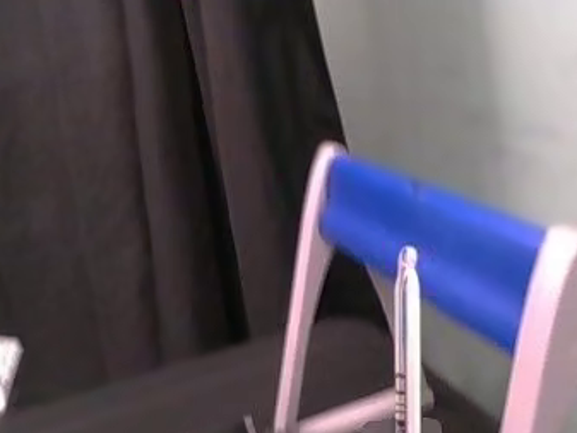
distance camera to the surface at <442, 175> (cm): 112
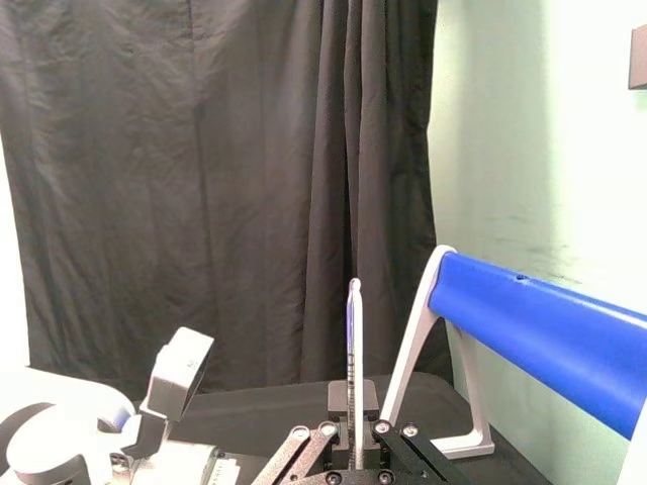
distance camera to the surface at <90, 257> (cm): 129
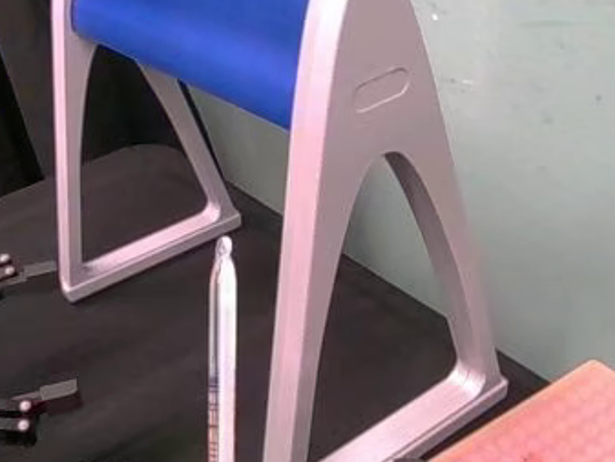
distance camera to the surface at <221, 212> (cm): 62
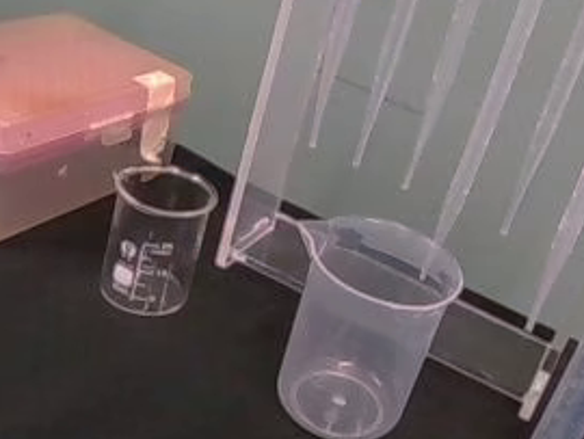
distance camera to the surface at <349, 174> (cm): 70
